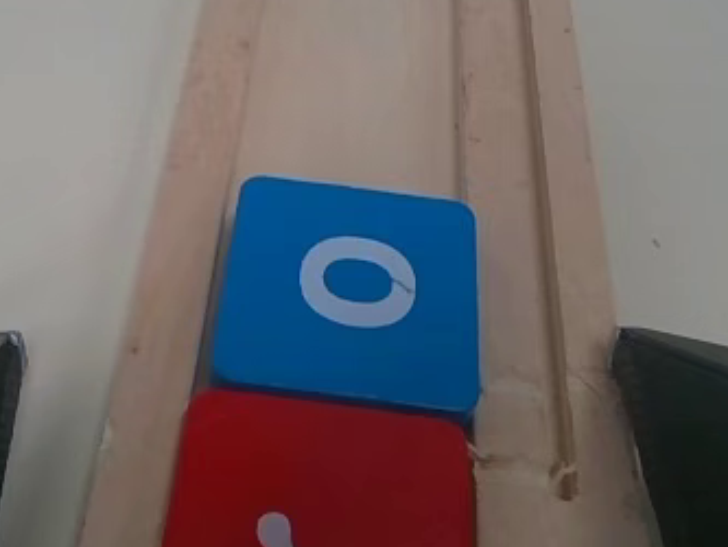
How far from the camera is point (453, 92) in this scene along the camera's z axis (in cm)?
13.8

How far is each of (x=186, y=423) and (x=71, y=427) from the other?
23mm

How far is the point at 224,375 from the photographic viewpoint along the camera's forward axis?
9.3cm

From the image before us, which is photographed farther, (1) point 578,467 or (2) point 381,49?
(2) point 381,49

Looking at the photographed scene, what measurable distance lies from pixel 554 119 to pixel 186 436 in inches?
2.90

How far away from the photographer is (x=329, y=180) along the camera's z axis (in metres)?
0.125

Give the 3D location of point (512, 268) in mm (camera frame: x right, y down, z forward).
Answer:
(19, -1, 116)

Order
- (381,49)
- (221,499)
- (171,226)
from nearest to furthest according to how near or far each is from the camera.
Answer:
(221,499) < (171,226) < (381,49)

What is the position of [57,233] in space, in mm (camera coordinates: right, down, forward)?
(-43, -6, 120)

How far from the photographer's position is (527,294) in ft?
0.373

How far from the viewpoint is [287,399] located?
0.094 metres

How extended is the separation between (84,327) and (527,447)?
57 mm

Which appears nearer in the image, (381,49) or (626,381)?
(626,381)

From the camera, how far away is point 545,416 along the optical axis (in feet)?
0.341

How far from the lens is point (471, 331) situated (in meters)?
0.101

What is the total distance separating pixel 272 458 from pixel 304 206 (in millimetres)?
32

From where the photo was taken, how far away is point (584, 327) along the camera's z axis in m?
0.112

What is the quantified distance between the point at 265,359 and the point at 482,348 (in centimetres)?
2.8

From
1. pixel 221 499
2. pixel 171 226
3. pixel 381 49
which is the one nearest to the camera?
pixel 221 499

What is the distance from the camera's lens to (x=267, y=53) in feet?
0.452

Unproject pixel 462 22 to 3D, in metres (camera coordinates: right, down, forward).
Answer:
(0.016, -0.040, 0.144)

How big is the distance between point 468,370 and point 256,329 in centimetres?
2.4

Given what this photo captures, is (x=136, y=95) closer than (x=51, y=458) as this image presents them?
No
